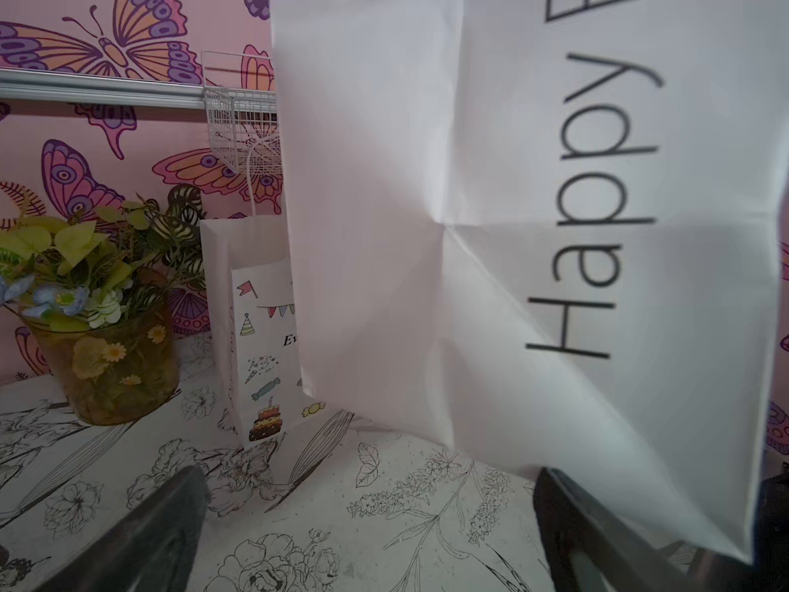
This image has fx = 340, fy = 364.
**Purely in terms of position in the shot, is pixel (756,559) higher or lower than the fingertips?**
lower

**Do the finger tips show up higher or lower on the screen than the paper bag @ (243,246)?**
lower

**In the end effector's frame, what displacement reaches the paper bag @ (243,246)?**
17.7 centimetres to the left; 6.5 centimetres down; 38.0 centimetres forward

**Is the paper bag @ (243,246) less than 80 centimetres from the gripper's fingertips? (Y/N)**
Y

